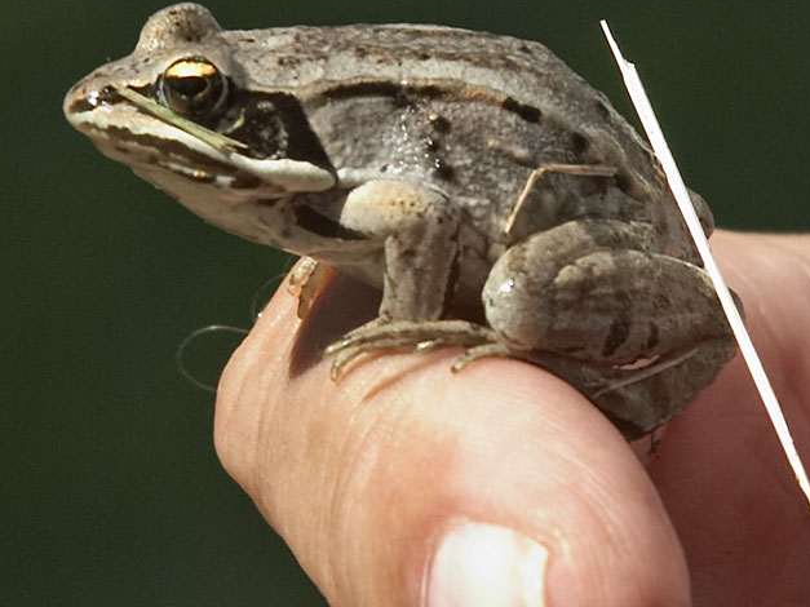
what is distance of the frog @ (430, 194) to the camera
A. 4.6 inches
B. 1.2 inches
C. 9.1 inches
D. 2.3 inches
A
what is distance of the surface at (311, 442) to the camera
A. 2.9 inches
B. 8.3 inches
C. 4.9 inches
C
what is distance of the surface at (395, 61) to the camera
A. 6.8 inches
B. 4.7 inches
B
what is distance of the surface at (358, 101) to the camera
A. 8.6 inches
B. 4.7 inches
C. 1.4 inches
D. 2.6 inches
B
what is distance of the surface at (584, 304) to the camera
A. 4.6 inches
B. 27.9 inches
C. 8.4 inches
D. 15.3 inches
A
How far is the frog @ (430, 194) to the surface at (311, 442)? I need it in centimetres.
2.1 centimetres
